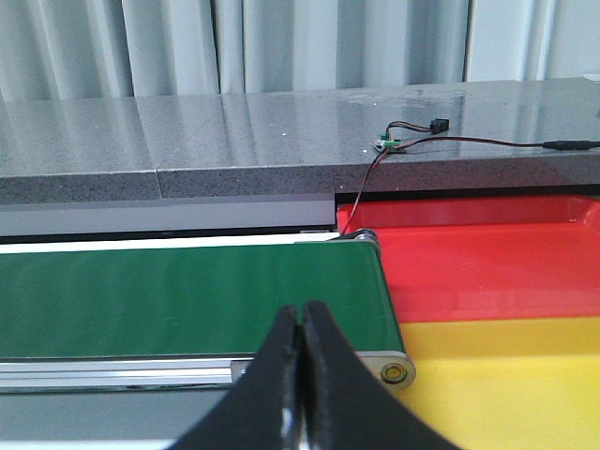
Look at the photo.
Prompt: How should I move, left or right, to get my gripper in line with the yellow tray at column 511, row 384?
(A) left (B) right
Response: B

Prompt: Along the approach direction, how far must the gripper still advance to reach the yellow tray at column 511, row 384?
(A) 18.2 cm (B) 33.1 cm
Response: A

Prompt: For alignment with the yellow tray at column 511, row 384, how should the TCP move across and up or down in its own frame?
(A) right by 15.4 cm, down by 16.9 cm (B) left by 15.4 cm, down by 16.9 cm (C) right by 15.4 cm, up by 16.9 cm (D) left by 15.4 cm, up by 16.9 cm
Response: A

